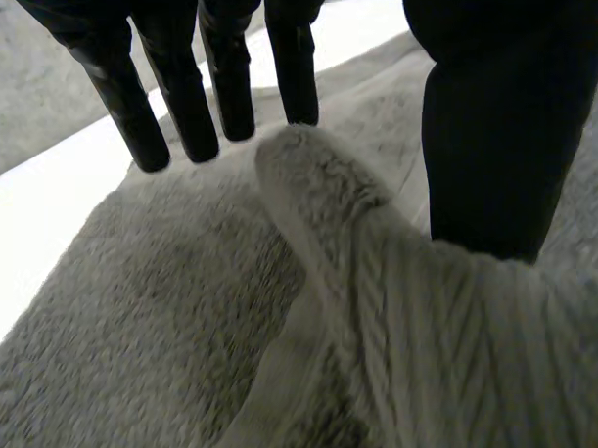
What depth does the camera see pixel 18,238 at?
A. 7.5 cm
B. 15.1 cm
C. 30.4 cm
C
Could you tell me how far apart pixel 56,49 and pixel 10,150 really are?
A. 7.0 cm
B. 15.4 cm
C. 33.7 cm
B
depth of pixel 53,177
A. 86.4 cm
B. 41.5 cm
B
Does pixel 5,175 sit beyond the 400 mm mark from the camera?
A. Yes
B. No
A
